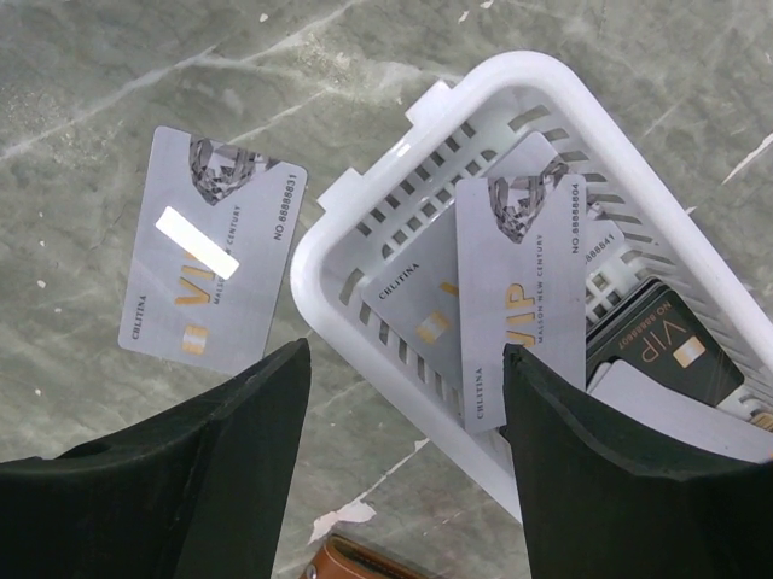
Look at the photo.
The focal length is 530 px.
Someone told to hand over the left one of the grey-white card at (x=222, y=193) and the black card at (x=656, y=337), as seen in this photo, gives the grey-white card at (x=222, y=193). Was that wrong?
No

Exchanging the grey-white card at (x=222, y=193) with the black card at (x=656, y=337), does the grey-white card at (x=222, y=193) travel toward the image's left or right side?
Right

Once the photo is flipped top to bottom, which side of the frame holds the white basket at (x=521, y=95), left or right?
Right

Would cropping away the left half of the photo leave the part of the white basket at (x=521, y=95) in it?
Yes

